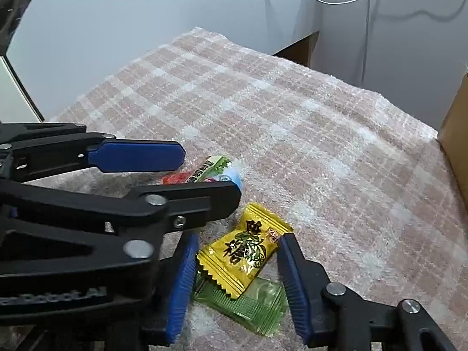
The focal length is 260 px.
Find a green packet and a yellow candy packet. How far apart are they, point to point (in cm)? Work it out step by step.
Green packet: at (260, 308), depth ≈ 10.7 cm
Yellow candy packet: at (234, 258), depth ≈ 11.7 cm
Difference across the image ≈ 2.5 cm
Depth difference = 11.7 − 10.7 = 1.0 cm
Straight-line distance = √(difference across the image² + depth difference²) = √(2.5² + 1.0²) = 2.7 cm
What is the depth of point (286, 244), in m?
0.106
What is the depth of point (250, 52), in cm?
24.8
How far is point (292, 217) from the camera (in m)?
0.136
